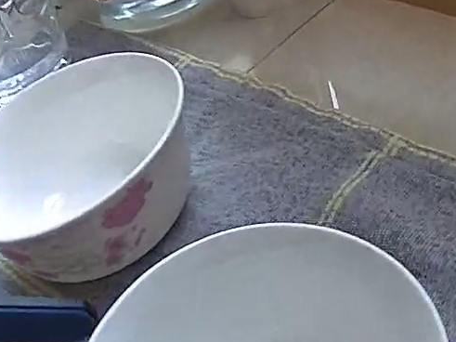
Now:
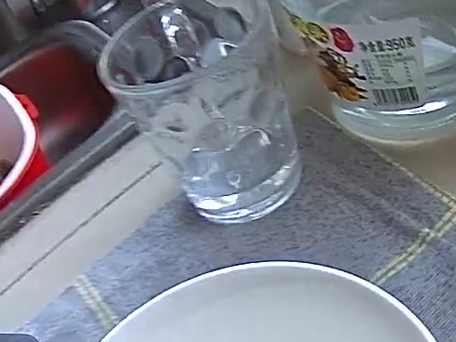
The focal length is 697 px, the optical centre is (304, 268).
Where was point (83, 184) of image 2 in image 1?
out of view
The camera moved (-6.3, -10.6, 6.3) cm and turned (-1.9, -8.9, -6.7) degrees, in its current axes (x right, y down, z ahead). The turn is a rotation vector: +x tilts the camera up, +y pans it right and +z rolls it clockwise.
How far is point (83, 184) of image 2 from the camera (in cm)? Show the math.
In image 1: out of view, so can't triangulate
Depth ≈ 39.6 cm
